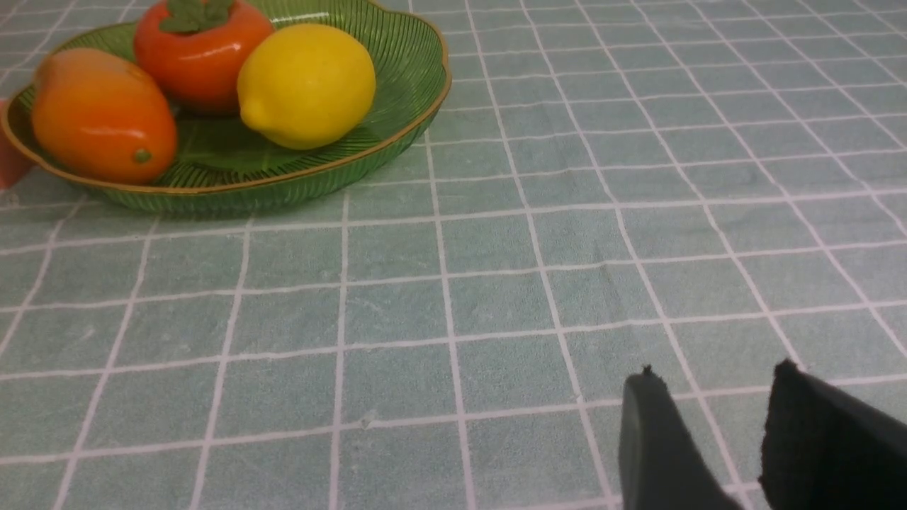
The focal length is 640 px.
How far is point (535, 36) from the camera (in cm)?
51.5
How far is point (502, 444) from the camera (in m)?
0.243
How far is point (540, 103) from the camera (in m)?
0.436
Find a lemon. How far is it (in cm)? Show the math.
Pixel: (307, 73)
Endpoints: (274, 141), (340, 30)
Span in the image = √((340 − 274)² + (141 − 30)²) = 129 px
True span ≈ 7.6 cm
Depth = focal length × true span / span in the image = 640 × 7.6 / 129 = 37.7 cm
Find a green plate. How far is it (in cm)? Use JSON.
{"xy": [234, 154], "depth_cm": 38.9}
